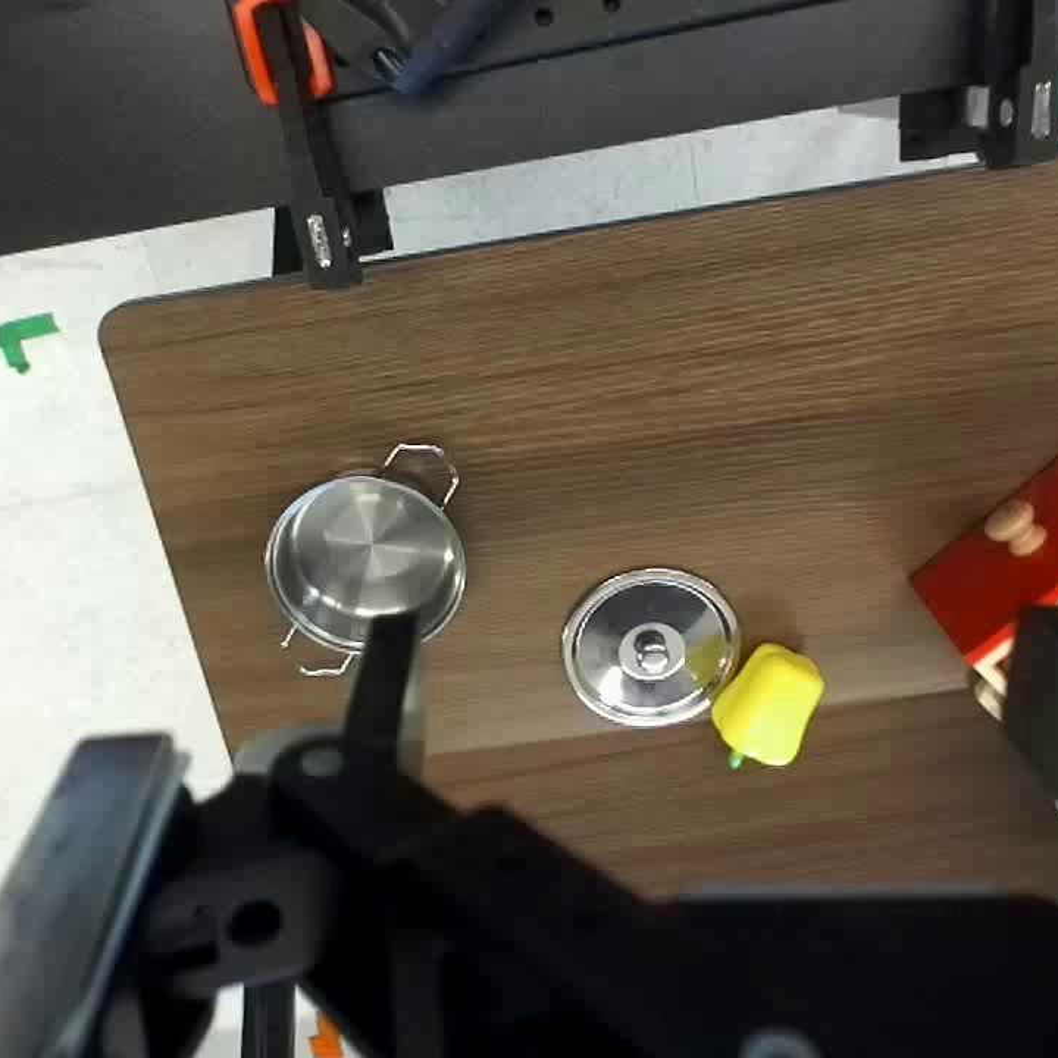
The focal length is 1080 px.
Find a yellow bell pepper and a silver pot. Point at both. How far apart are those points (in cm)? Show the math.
Yellow bell pepper: pixel (769, 704), depth ≈ 58.2 cm
Silver pot: pixel (369, 551), depth ≈ 57.1 cm
Offset across the image ≈ 22.9 cm
Depth offset = 58.2 - 57.1 = 1.1 cm
Straight-line distance = √(offset across the image² + depth offset²) = √(22.9² + 1.1²) = 22.9 cm
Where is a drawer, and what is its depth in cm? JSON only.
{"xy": [1051, 548], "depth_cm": 51.8}
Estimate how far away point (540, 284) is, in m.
0.52
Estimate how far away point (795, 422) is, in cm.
54.5
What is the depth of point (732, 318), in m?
0.53
